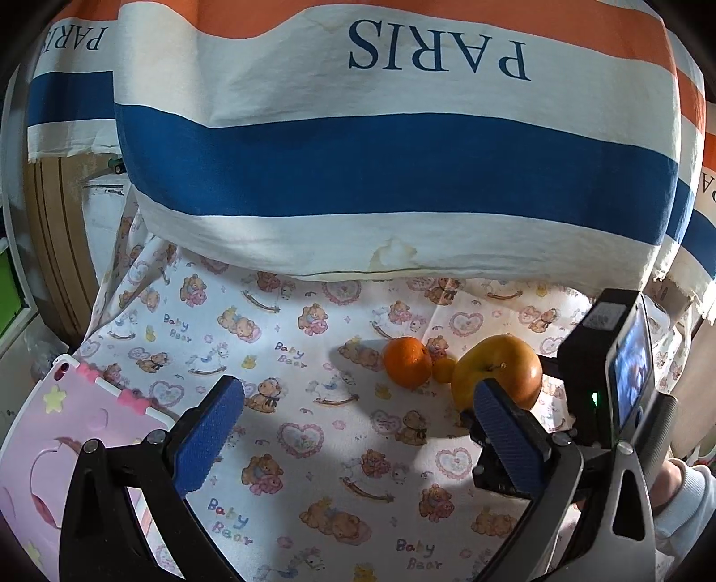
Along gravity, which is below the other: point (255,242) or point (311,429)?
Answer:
Point (311,429) is lower.
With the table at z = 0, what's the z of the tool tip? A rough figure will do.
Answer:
I'd estimate 106 mm.
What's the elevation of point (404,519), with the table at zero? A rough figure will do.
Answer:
Its height is 0 mm.
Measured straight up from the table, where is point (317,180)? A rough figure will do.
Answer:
It's 173 mm up.
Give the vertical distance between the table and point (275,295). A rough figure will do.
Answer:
Its height is 46 mm.
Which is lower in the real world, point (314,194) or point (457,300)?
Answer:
Point (457,300) is lower.
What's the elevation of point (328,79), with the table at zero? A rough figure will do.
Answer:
It's 238 mm up.
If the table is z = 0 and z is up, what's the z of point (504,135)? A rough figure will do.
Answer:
It's 234 mm up.
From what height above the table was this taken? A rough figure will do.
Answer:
The camera is at 208 mm.
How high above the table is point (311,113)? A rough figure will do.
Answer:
Its height is 215 mm.
